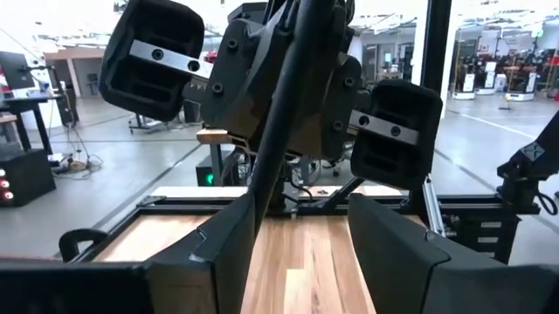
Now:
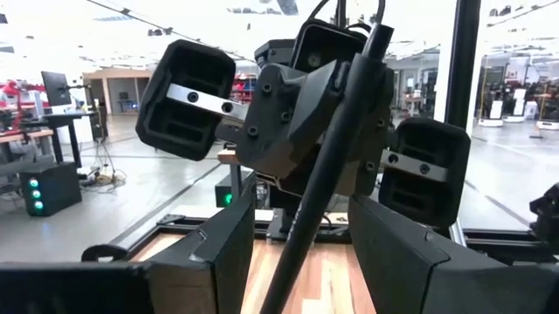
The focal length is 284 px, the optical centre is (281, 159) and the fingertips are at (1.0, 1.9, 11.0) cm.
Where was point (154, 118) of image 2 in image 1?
[117, 76]
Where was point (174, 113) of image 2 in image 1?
[139, 72]
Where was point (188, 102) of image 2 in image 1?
[152, 60]
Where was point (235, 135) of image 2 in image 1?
[202, 95]
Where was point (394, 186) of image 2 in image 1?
[365, 150]
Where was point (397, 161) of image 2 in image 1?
[368, 123]
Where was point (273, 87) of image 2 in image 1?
[239, 43]
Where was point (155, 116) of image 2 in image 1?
[118, 74]
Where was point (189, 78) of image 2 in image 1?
[154, 35]
